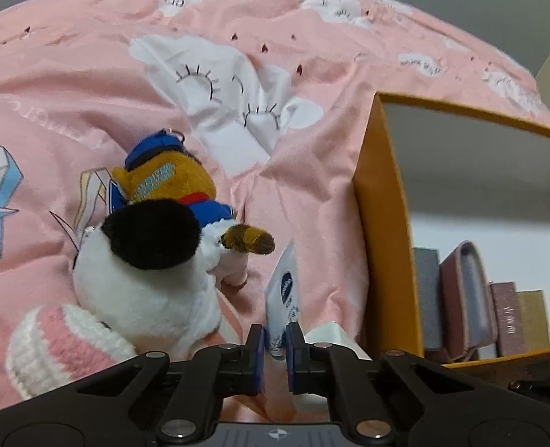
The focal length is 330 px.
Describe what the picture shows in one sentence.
Black gripper fingers reach over a pink patterned bedcover with plush toys on the left, a small white object in the middle, and an orange-rimmed box holding several small items on the right.
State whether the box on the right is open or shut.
Open
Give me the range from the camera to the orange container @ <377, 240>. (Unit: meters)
That's 0.255 m.
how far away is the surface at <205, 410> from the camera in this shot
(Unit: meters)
That's 0.064 m.
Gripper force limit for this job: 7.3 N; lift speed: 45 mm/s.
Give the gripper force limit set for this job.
7.3 N
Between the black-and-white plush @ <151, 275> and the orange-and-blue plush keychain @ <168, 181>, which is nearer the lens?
It's the black-and-white plush.
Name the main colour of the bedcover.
Pink
